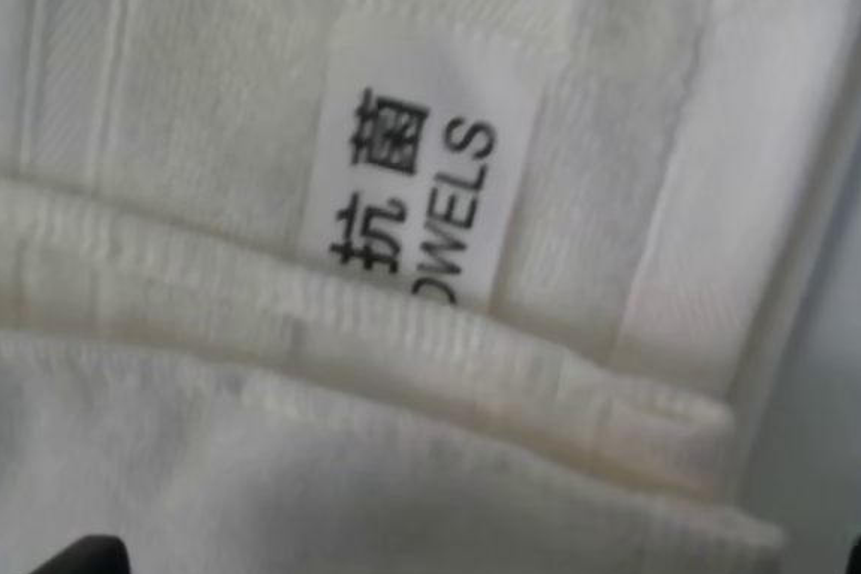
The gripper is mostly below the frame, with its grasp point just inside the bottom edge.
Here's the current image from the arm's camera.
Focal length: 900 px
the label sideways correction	left: 0.8 cm
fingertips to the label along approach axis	2.8 cm
